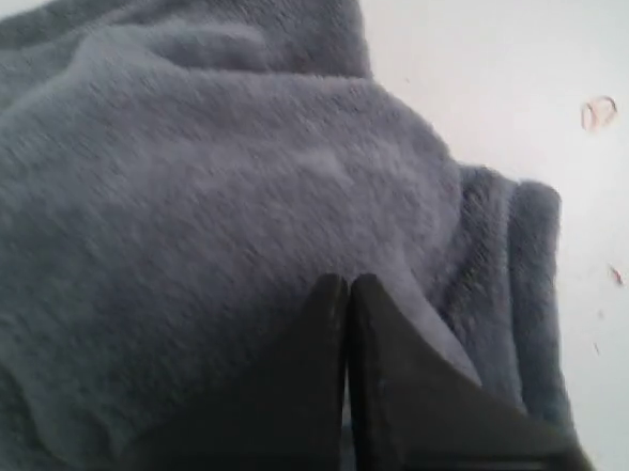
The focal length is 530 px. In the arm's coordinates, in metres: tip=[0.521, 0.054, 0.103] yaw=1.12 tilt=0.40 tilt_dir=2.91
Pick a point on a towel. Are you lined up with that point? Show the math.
Towel: pixel (214, 193)
Spot straight below the gripper: (363, 279)
Error right in the image ≈ -0.040 m
Error up in the image ≈ 0.034 m
Image right, in the arm's axes = (cos(yaw), sin(yaw)) = (cos(1.12), sin(1.12)) = (0.436, 0.900)
Image up, in the arm's axes = (-sin(yaw), cos(yaw)) = (-0.900, 0.436)
Move = error right * image right + error up * image up = -0.040 * (0.436, 0.900) + 0.034 * (-0.900, 0.436) = (-0.048, -0.021) m
Target = tip + move = (0.521, 0.054) + (-0.048, -0.021) = (0.473, 0.033) m
Distance to move = sqrt((-0.048)^2 + (-0.021)^2) = 0.052 m
Lined up (within 0.02 m)? 0.052 >= 0.02, so no
